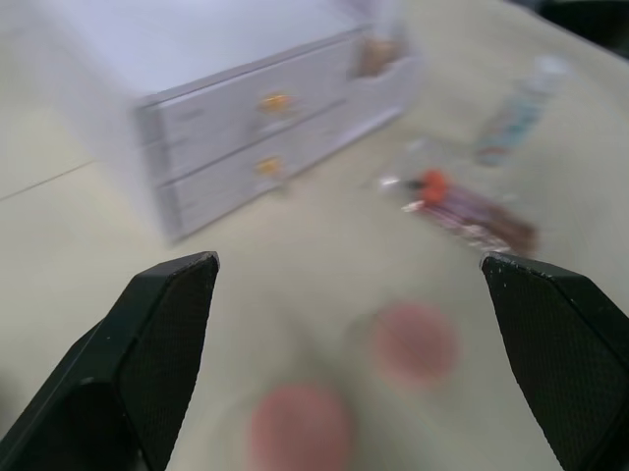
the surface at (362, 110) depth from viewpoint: 34 centimeters
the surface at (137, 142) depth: 20 centimeters
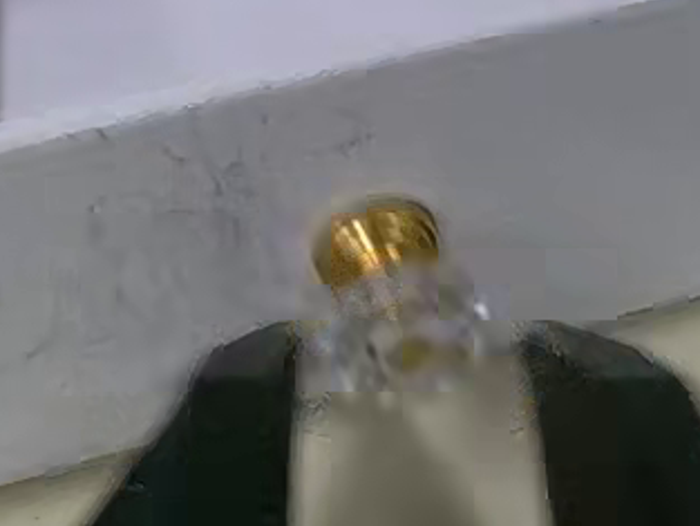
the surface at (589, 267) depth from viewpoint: 11 centimeters
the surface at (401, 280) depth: 10 centimeters
